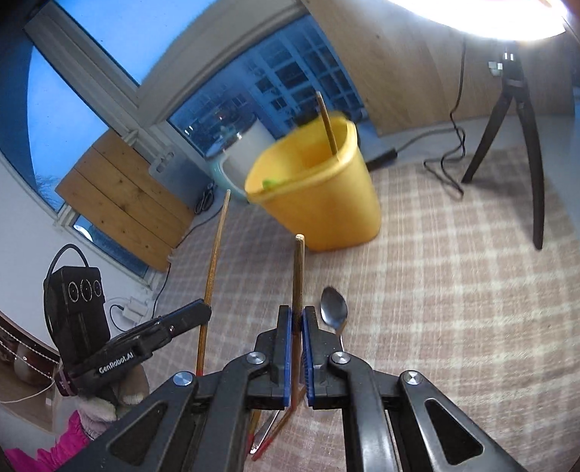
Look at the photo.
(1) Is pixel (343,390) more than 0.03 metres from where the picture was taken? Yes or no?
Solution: Yes
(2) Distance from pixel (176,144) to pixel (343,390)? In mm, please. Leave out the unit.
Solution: 873
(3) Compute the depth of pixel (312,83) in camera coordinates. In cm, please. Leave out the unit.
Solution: 50.8
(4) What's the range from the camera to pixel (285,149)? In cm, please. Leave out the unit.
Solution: 32.2
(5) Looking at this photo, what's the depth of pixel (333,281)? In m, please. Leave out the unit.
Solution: 0.306
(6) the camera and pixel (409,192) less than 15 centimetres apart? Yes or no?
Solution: No
